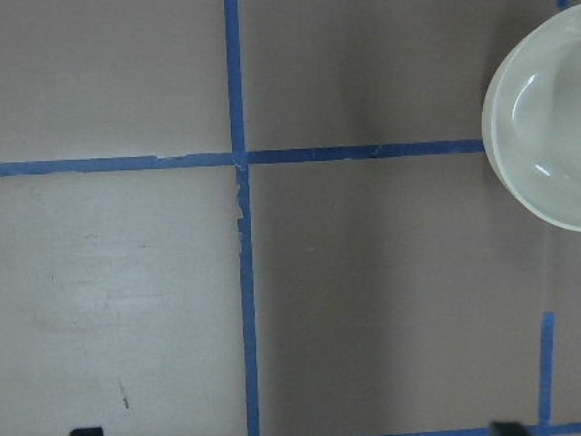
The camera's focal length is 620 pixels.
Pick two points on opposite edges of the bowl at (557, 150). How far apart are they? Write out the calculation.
Physical span ≈ 14.4 cm
Opposite edges: (575, 6), (575, 230)
Span in the image = 230 - 6 = 224 px
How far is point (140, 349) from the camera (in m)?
0.494
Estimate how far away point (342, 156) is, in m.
0.470
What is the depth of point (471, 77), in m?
0.463
